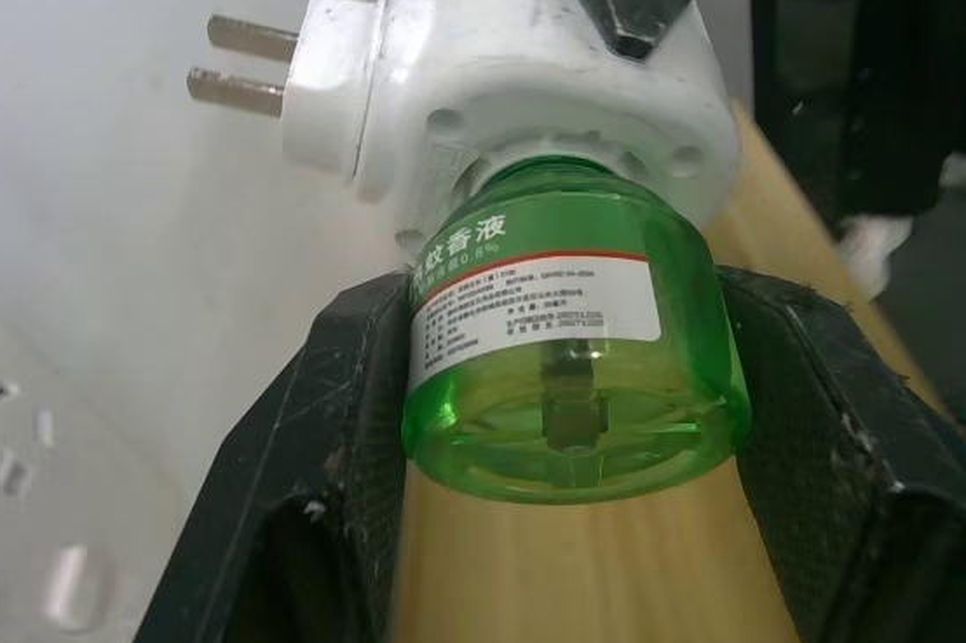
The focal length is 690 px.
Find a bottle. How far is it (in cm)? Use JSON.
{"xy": [578, 370], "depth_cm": 6.9}
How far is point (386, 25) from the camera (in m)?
0.10
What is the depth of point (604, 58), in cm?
9.2
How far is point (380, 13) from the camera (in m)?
0.10
